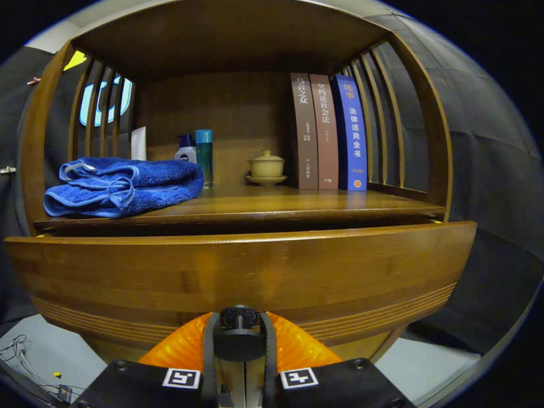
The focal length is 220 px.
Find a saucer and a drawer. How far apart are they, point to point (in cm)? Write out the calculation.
Saucer: pixel (268, 182), depth ≈ 42.3 cm
Drawer: pixel (237, 272), depth ≈ 14.1 cm
Difference across the image ≈ 15.1 cm
Depth difference = 42.3 - 14.1 = 28.2 cm
Distance = sqrt(difference across the image^2 + depth difference^2) = sqrt(15.1^2 + 28.2^2) = 32.0 cm
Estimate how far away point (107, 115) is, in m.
0.322
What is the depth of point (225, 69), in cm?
40.5
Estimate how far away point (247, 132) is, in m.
0.470
